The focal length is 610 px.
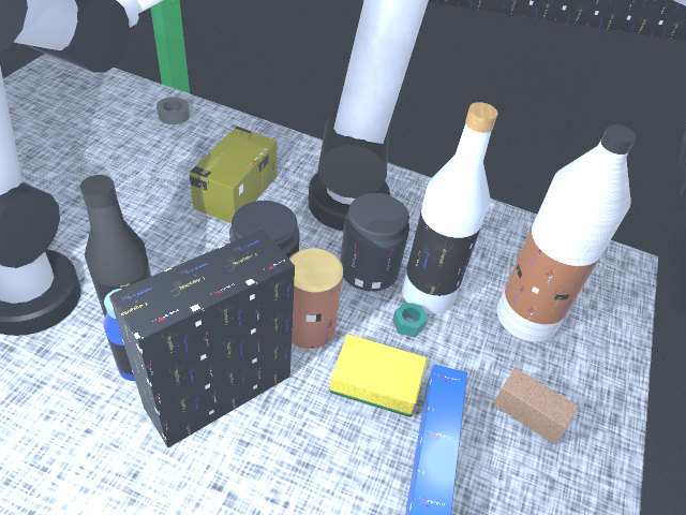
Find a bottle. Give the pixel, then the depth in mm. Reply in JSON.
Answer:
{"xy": [568, 238], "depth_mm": 668}

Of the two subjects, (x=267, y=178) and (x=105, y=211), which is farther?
(x=267, y=178)

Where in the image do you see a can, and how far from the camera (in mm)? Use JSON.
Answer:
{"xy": [315, 297], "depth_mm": 690}

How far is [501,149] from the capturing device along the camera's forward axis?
8.203ft

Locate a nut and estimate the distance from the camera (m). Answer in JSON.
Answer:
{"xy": [413, 313], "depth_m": 0.811}

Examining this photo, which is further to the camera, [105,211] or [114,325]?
[114,325]

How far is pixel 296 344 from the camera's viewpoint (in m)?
0.766

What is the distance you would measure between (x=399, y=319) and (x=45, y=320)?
16.70 inches

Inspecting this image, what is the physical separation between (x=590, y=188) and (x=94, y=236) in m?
0.512

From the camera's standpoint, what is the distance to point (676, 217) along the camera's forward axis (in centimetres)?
231.4

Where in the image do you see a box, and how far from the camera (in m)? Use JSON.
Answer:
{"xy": [234, 173], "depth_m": 0.872}

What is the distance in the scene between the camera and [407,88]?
2.741m

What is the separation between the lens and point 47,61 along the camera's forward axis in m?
1.136

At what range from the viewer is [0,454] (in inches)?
25.82

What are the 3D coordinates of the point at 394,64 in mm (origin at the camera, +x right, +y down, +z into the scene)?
(63, -232, 736)

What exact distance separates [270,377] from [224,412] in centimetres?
6.3

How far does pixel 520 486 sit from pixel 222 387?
1.136 ft

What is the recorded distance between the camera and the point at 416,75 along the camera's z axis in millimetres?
2822

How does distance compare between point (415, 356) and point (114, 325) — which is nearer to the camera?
point (114, 325)

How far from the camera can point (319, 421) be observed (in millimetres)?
707

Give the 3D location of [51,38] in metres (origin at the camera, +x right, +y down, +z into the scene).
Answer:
(-0.306, -0.231, 0.668)
